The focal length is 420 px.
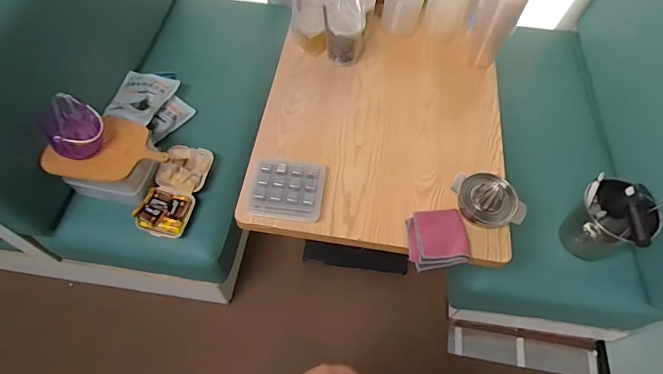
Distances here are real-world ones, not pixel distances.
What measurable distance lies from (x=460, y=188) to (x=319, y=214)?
0.319 metres

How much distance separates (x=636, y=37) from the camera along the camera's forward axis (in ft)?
4.359

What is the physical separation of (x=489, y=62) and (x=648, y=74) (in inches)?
21.25

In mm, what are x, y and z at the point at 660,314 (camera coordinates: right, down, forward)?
(904, 348, 1144)

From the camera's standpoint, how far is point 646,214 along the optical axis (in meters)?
1.057

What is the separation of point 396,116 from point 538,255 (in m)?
0.616

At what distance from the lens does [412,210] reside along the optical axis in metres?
0.941

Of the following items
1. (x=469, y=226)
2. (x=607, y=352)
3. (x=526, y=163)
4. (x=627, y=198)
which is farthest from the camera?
(x=607, y=352)

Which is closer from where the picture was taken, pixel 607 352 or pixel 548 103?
pixel 548 103

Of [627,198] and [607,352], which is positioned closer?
[627,198]

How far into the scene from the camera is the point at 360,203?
956 mm

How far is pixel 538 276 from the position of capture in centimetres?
126.0

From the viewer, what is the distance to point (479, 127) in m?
1.080

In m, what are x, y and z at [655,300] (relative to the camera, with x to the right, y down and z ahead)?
(0.897, 0.312, 1.153)

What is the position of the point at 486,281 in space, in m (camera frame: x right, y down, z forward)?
(0.479, 0.293, 1.291)

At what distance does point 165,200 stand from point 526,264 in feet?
3.702

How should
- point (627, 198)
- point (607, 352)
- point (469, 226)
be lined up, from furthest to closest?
point (607, 352) > point (627, 198) > point (469, 226)

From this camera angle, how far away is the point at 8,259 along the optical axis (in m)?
1.632

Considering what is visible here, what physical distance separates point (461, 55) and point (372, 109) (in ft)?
1.149

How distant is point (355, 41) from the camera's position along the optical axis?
1.112 m

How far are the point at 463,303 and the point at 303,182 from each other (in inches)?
26.90

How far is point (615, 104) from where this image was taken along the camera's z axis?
4.444ft

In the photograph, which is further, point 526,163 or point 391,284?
point 391,284
